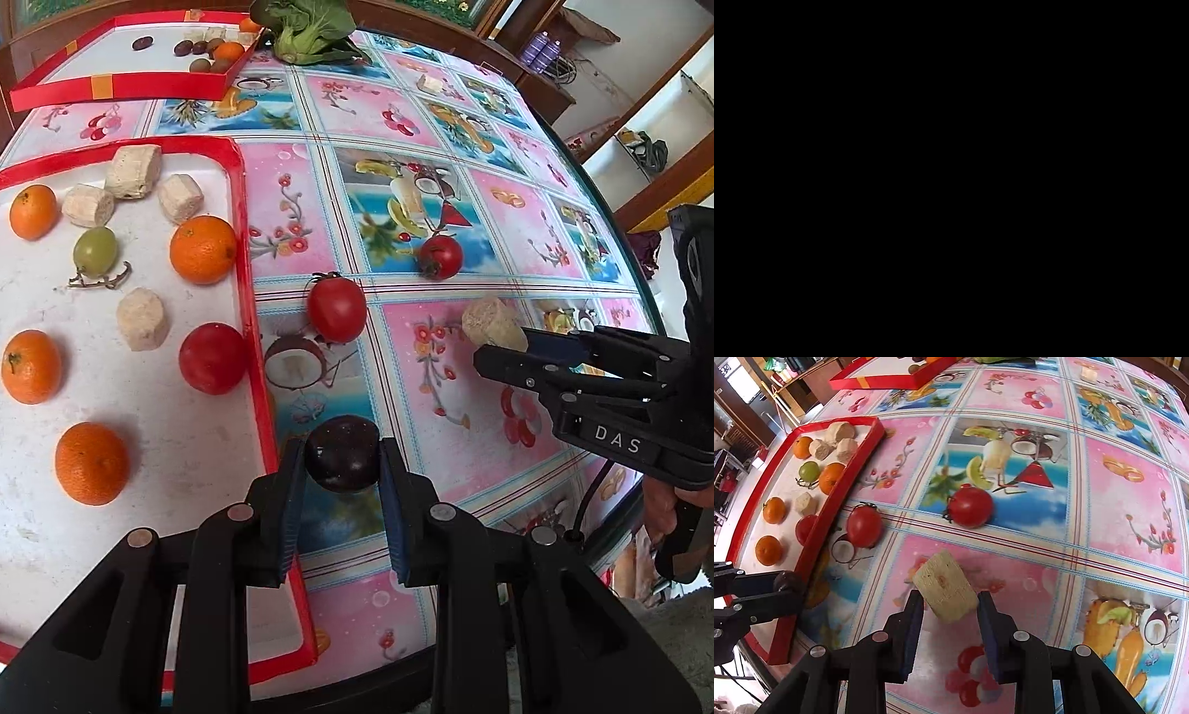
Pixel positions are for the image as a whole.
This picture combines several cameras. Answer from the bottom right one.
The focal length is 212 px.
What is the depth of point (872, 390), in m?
0.306
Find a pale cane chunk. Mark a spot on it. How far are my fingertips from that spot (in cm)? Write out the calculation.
Where the fingertips would meet: at (950, 600), depth: about 12.9 cm
Pale cane chunk: at (945, 592), depth: about 10.4 cm
Ahead = object depth - fingertip depth = 10.4 - 12.9 = -2.5 cm
Right of the fingertips: about -0.3 cm
Down from the fingertips: about -1.1 cm
Straight-line distance = sqrt(ahead^2 + right^2 + down^2) = sqrt((-2.5)^2 + (-0.3)^2 + (-1.1)^2) = 2.7 cm
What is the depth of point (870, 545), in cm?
16.9
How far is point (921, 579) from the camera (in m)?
0.107
